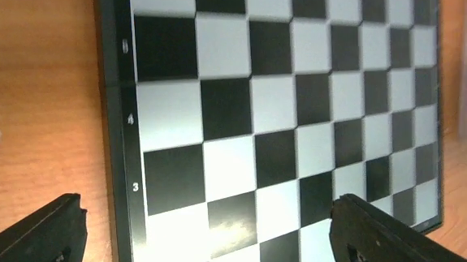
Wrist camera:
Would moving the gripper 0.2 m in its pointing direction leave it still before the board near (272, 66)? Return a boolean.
false
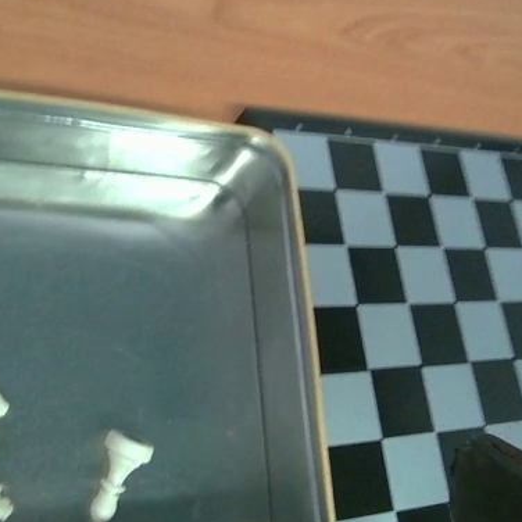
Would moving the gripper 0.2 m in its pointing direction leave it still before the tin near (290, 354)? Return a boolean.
false
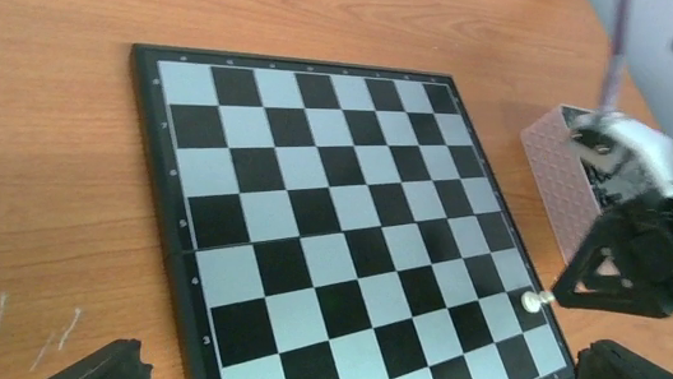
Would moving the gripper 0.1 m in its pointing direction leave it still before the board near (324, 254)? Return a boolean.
true
